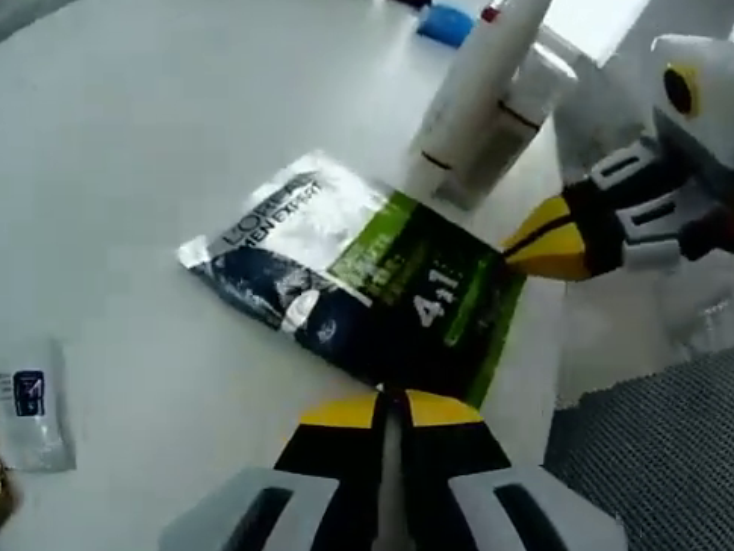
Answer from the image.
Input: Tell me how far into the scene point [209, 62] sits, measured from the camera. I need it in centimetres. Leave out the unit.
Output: 23
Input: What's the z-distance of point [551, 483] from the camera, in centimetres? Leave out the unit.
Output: 5
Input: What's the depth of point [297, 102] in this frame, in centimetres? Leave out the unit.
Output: 23
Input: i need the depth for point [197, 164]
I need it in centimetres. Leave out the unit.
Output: 17
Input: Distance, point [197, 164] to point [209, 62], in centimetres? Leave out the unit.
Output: 16
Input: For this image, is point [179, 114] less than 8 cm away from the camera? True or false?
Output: false
